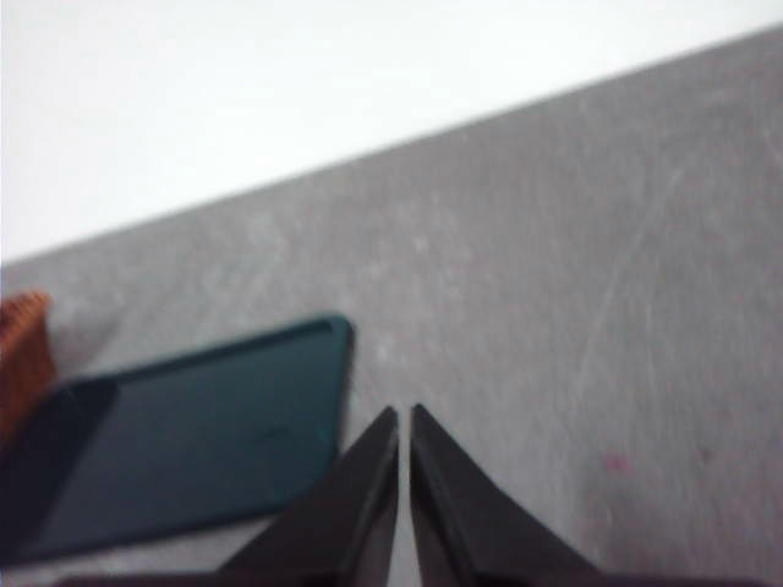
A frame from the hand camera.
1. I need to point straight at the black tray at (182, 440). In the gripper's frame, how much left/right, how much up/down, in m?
left: 0.140 / down: 0.146
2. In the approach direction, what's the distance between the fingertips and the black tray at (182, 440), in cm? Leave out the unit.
19.3
